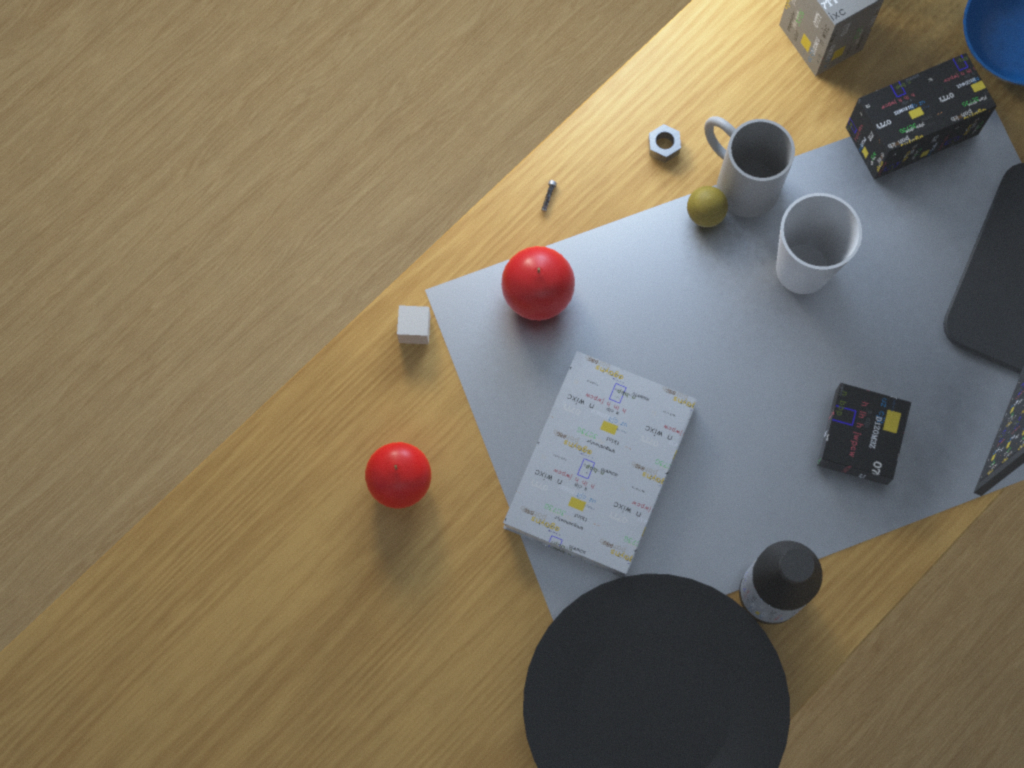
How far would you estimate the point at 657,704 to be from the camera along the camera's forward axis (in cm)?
166.3

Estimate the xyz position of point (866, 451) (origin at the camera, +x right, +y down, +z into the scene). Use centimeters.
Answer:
(35.2, 6.7, 170.3)

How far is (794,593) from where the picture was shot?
5.117 ft

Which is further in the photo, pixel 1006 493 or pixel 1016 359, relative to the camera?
pixel 1006 493

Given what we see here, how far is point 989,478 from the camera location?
62.78 inches

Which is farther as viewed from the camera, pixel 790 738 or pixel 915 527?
pixel 790 738

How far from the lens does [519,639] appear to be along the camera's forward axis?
1684 millimetres

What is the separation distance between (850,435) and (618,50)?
1159 mm

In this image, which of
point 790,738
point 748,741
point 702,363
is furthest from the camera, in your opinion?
point 790,738

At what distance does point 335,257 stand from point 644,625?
1.095 m

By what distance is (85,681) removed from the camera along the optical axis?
167.4 centimetres

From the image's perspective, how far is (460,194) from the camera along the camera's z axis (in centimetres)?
263.4

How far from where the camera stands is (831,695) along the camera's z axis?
2.431 meters

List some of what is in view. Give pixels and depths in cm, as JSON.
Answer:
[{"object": "block", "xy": [413, 324], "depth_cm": 173.9}, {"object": "cup", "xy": [816, 241], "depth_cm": 177.5}]

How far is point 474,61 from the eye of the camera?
2694mm

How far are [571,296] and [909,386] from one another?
0.358m

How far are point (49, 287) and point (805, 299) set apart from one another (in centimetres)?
129.6

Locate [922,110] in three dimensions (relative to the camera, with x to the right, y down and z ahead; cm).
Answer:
(42.0, -28.0, 175.3)
